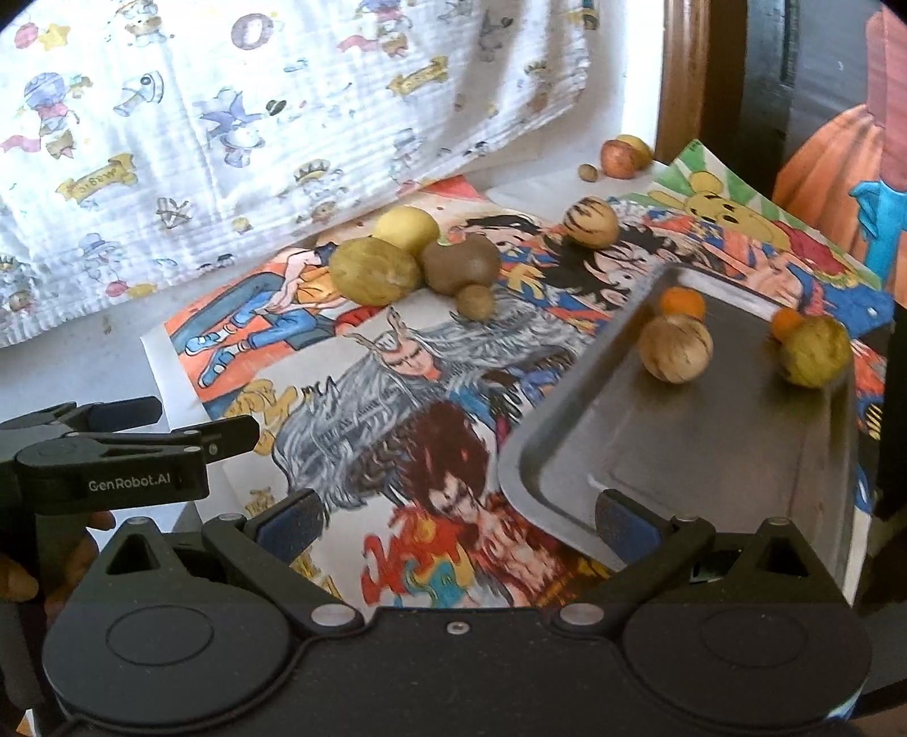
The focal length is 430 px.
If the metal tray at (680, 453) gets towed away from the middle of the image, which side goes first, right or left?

Right

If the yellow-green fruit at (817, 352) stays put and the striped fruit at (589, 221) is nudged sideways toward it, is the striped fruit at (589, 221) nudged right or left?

Right

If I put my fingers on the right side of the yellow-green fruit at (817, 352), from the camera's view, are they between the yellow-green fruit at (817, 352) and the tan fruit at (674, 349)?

No

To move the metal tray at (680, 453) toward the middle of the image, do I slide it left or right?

Left

